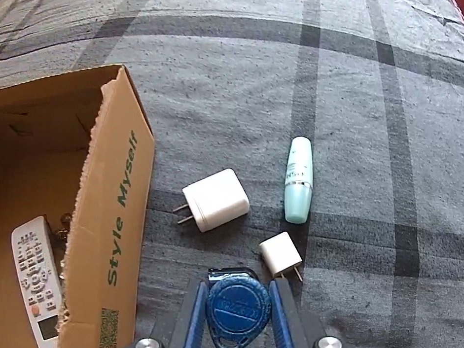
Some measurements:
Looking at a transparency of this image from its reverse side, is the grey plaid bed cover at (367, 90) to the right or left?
left
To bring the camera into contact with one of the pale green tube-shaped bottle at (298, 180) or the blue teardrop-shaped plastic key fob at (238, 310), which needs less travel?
the blue teardrop-shaped plastic key fob
